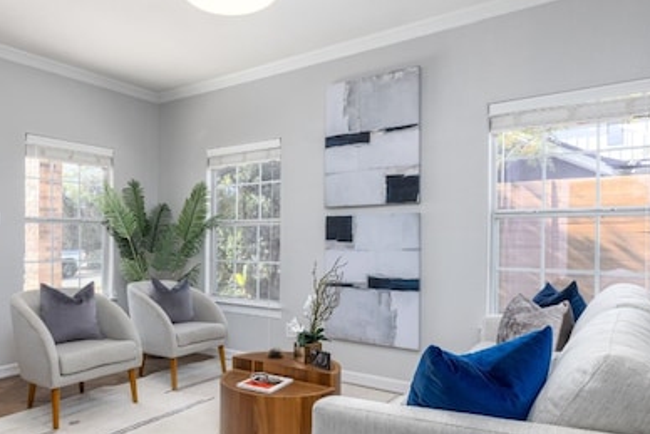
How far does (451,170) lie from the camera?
3.77m

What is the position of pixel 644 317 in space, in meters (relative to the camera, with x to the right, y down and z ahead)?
(1.09, 0.36, 1.97)

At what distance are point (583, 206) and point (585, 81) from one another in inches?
30.1

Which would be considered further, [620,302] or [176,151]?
[176,151]

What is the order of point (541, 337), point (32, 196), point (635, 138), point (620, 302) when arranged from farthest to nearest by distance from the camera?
point (32, 196), point (635, 138), point (620, 302), point (541, 337)

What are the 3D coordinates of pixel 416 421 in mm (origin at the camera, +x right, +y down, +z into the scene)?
(240, 560, 1430)

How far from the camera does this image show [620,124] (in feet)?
11.2

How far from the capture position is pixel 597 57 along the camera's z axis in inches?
134

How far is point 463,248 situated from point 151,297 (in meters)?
2.38

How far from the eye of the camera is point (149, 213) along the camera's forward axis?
509cm

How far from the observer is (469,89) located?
12.3 ft

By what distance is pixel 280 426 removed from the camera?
8.41ft

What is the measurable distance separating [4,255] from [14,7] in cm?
188

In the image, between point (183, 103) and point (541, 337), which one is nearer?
point (541, 337)

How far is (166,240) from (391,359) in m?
2.30

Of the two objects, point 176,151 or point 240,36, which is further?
point 176,151

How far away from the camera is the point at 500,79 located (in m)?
3.66

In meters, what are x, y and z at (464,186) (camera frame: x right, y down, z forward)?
(0.93, -0.20, 3.73)

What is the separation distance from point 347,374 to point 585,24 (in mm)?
2859

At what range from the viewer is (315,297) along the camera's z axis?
132 inches

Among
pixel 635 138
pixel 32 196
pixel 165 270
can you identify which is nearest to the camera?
pixel 635 138

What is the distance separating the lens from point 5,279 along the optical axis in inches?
147

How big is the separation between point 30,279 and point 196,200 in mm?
1630
